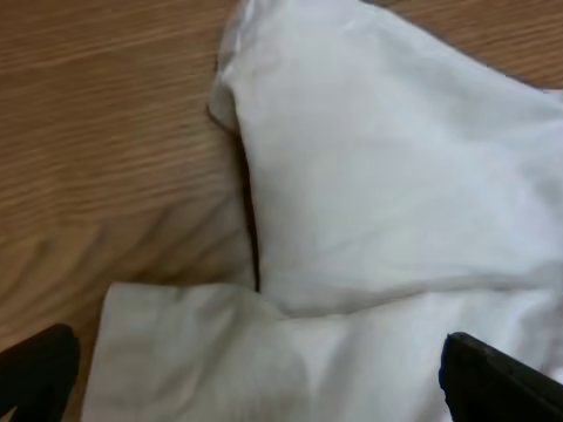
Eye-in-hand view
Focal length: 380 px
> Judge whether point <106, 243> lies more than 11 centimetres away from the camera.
Yes
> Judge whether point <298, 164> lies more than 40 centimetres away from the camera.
No
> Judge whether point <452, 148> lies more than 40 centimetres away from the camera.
No
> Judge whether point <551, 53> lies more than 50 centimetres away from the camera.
No
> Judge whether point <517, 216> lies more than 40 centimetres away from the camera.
No
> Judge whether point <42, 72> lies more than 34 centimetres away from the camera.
No
